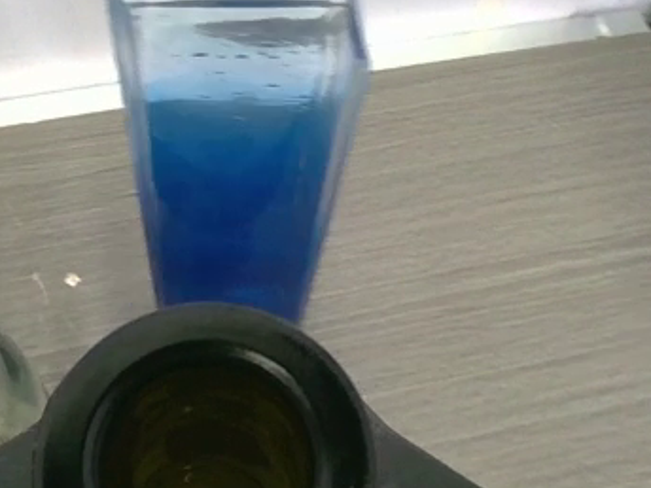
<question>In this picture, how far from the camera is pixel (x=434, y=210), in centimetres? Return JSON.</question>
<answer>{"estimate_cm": 47.4}</answer>
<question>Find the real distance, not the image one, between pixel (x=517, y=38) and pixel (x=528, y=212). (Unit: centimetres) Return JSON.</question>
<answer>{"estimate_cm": 13.1}</answer>
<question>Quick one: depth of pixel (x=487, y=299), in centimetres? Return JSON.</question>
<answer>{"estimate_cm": 45.3}</answer>
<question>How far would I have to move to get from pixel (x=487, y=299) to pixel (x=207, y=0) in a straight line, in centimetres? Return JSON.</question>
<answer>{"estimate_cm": 31.3}</answer>
